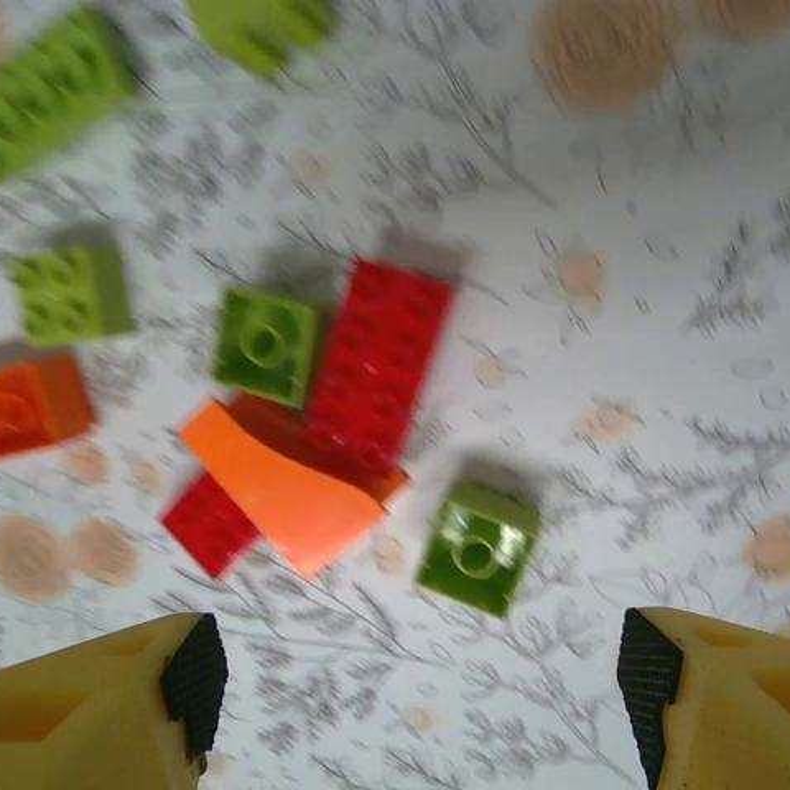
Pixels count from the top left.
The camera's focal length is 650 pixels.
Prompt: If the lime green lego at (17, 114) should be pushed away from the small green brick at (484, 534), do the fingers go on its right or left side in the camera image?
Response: right

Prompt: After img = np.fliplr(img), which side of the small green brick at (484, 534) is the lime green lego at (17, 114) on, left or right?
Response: right

